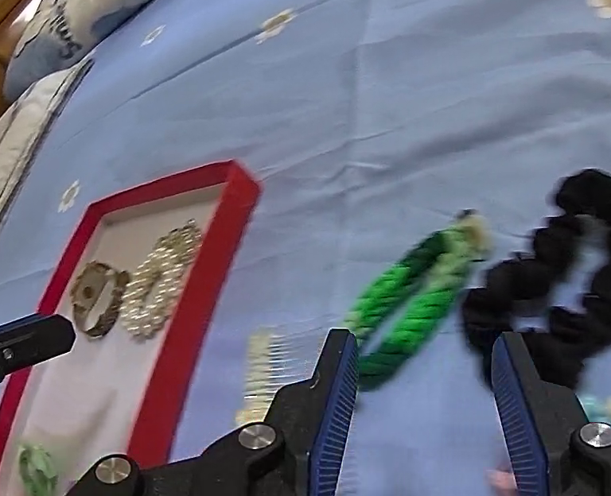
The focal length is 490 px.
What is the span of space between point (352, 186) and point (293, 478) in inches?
8.34

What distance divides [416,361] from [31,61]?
1122mm

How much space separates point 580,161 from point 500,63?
0.094 meters

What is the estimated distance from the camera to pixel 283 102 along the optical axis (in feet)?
1.200

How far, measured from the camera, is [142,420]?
0.234 metres

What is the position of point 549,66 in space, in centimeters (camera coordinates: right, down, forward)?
(13.2, -10.2, 23.4)

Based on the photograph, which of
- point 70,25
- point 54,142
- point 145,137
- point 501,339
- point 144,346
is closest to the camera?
point 501,339

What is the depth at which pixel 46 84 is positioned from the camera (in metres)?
0.845

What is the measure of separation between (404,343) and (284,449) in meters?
0.119

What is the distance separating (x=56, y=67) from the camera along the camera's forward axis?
3.125 ft

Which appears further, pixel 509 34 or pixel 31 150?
pixel 31 150

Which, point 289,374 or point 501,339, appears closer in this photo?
point 501,339

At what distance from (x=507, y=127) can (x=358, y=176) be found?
0.088 m

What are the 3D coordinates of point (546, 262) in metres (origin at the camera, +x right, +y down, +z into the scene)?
(0.088, 0.006, 0.165)

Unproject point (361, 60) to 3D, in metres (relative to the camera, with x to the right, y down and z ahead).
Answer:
(0.037, -0.135, 0.334)

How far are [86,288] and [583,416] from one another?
38.1 cm

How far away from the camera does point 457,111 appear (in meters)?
0.255

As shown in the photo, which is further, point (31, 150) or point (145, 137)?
point (31, 150)

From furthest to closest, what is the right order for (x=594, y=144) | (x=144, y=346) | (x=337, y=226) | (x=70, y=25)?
(x=70, y=25)
(x=144, y=346)
(x=337, y=226)
(x=594, y=144)

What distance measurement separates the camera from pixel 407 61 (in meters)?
0.304

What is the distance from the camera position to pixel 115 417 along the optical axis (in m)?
0.290

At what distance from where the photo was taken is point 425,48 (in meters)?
0.301

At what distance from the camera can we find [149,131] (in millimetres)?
498
